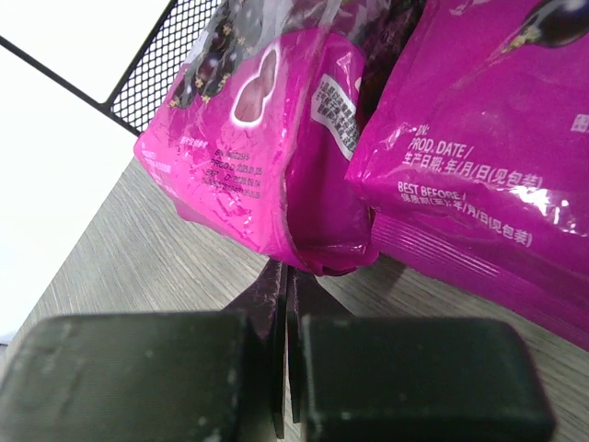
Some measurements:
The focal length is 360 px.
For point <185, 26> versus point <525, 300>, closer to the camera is point <525, 300>.
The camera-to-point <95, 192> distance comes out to 45.0 centimeters.
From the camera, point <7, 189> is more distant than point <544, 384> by 29.4 centimeters.
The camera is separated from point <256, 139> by 12.1 centimeters.
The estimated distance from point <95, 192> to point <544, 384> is 48.1 centimeters.
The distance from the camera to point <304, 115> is 10.8 centimeters.
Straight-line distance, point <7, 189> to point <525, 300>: 49.9 centimeters.
